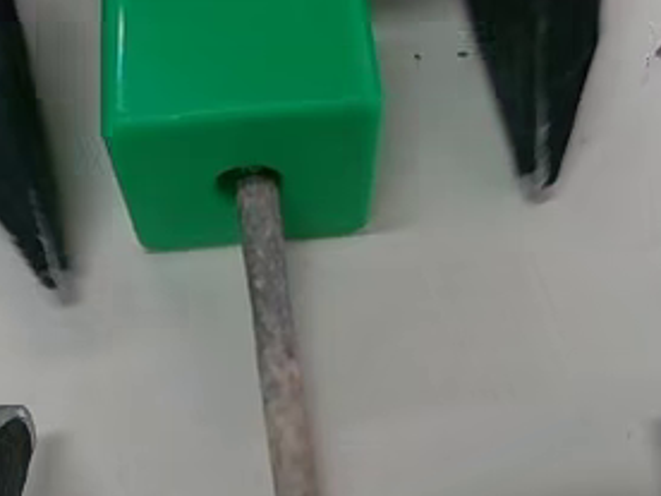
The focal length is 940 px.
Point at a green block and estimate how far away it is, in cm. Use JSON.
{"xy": [235, 20], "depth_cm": 9.8}
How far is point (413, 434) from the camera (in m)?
0.110
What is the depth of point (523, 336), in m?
0.114
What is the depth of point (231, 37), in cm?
9.8
